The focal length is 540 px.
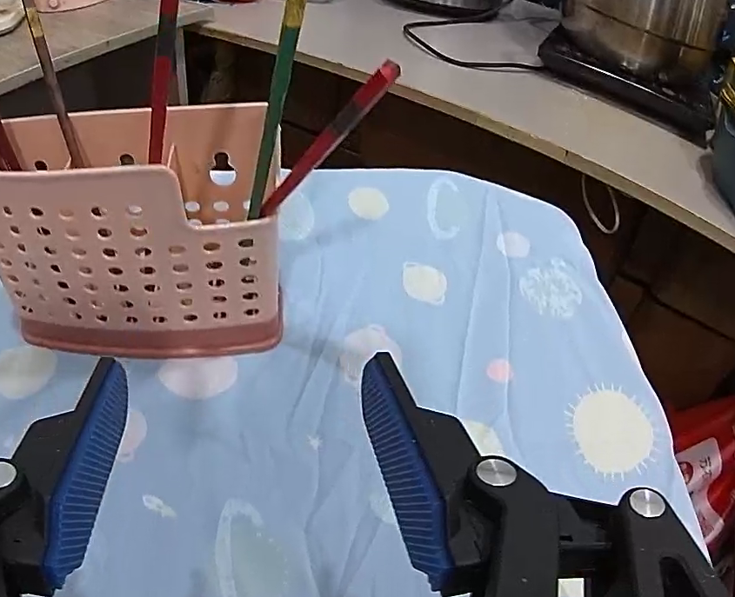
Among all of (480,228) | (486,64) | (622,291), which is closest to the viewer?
(480,228)

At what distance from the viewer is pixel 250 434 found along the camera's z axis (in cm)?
30.2

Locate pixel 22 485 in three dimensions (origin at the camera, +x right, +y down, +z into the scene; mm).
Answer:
(-48, 29, 64)

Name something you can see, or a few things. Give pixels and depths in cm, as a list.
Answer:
- chopsticks (285, 69): 21.8 cm

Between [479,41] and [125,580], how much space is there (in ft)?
2.734

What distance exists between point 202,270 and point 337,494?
5.70 inches

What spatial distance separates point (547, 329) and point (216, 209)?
244mm

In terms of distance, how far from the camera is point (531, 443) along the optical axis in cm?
31.4

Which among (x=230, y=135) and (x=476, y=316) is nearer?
(x=230, y=135)

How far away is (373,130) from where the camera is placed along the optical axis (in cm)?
78.1

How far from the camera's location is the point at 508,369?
1.149ft

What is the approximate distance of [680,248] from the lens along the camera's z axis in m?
0.636

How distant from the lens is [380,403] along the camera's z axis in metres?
0.111

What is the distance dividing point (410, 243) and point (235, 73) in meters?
0.656

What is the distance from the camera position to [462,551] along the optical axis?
74 millimetres

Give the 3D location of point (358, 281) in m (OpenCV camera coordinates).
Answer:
(-0.006, -0.013, 0.396)

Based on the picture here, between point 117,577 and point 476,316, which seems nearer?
point 117,577

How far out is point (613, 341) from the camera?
37.3 cm
